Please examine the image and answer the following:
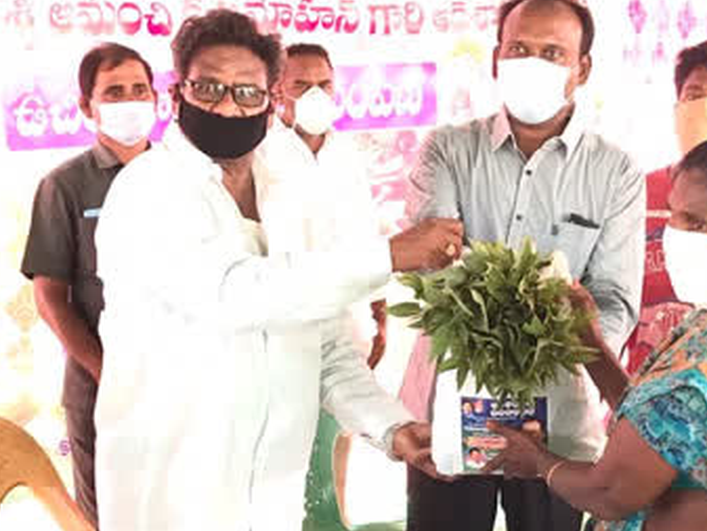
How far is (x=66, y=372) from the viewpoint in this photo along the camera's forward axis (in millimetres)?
3005

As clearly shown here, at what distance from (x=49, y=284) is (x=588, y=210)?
50.4 inches

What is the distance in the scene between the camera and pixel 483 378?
2483 millimetres

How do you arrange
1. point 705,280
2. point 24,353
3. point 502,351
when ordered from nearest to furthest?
1. point 705,280
2. point 502,351
3. point 24,353

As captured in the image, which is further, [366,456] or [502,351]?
[366,456]

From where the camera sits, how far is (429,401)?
329cm

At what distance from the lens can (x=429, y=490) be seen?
319 cm

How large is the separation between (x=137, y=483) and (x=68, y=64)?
2.97 feet

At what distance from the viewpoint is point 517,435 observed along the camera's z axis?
2.43 meters

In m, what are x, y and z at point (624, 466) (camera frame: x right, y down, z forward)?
(0.42, 0.31, 2.01)

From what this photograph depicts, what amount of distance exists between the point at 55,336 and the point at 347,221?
701 millimetres

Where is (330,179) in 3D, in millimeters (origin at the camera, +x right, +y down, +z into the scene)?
(-52, -200, 3112)

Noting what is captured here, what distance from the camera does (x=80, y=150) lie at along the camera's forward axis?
9.63ft

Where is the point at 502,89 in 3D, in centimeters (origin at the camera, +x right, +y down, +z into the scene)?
(36, -42, 317)

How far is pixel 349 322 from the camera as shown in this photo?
125 inches

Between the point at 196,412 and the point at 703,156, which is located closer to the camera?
the point at 703,156

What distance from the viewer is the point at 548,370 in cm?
248

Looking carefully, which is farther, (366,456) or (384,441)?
(366,456)

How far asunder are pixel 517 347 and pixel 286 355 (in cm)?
55

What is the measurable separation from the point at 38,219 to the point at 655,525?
1.52 meters

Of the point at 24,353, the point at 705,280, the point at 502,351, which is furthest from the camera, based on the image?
the point at 24,353

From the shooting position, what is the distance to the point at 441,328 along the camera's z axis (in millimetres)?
2532

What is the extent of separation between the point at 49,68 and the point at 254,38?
436mm
